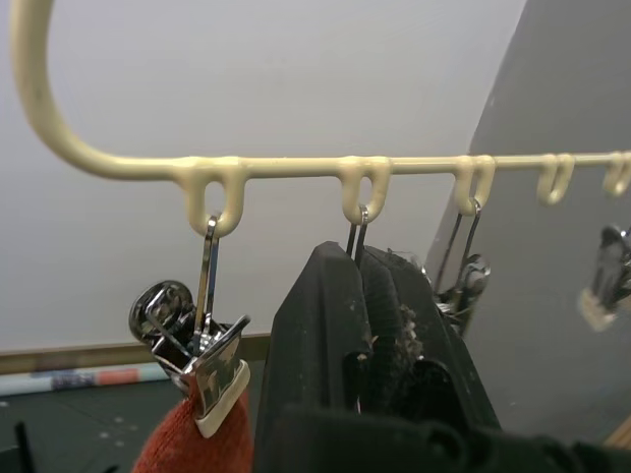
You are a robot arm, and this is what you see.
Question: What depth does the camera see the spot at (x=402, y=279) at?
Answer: Around 80mm

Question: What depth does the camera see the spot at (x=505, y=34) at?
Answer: Around 821mm

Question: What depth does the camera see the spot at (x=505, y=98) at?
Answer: Around 848mm

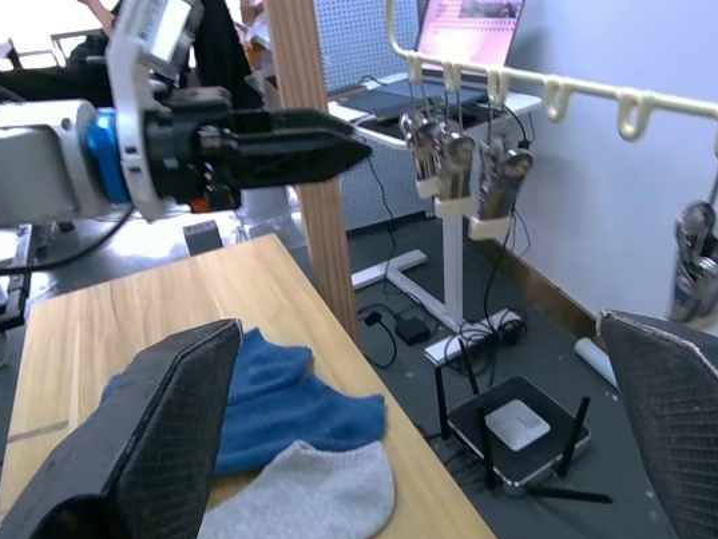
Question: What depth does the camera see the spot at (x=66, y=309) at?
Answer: Around 624mm

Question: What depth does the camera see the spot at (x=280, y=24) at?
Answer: Around 501mm

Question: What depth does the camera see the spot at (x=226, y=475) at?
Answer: Around 383mm

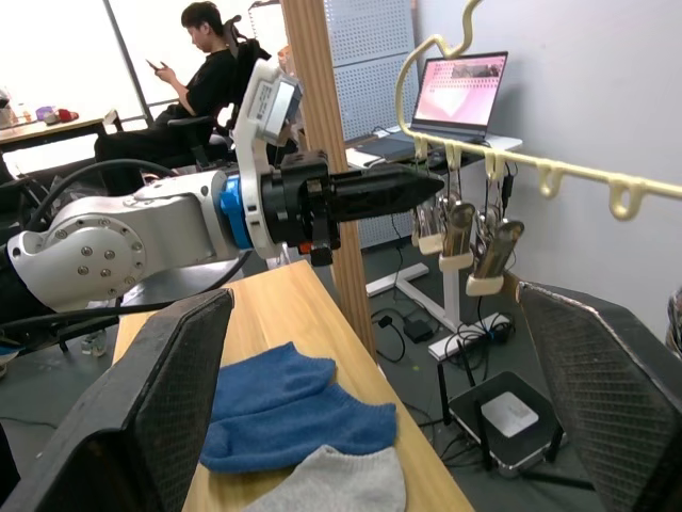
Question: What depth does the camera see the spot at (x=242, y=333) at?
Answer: Around 562mm

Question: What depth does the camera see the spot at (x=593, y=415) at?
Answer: Around 76mm

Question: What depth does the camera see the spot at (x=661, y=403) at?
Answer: Around 61mm

